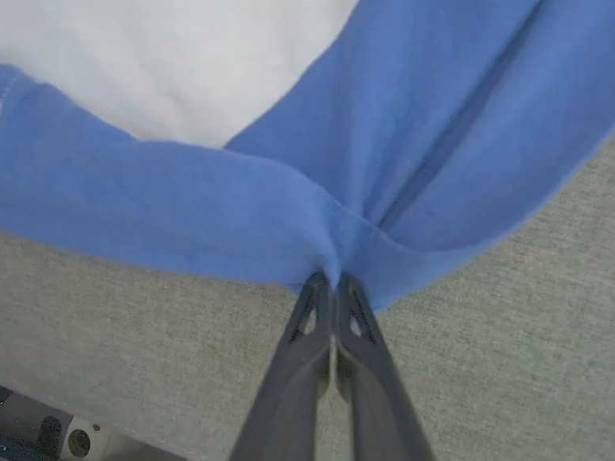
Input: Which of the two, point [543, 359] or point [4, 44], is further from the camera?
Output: Out of point [543, 359] and point [4, 44], the one further from the camera is point [4, 44].
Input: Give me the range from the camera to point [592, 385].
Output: The depth at point [592, 385] is 10.3 cm.
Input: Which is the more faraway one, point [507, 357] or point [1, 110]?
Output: Out of point [507, 357] and point [1, 110], the one further from the camera is point [1, 110].
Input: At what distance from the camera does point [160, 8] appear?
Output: By my estimate, point [160, 8] is 11.8 cm from the camera.
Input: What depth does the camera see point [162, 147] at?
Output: The distance from the camera to point [162, 147] is 12.0 cm.
